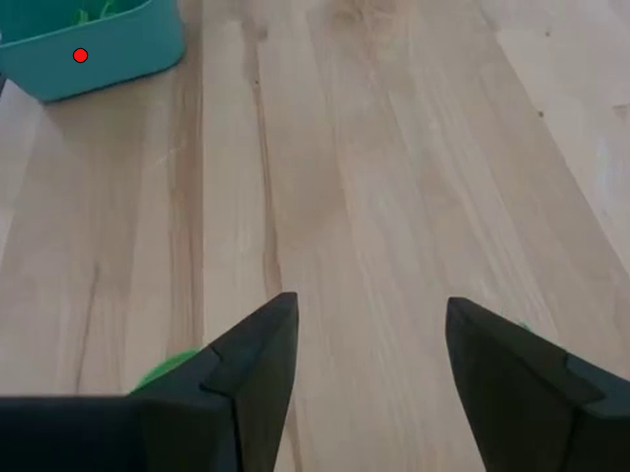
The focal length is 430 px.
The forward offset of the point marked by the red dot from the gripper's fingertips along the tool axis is 9.8 in.
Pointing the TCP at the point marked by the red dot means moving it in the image up.
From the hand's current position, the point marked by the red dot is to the left.
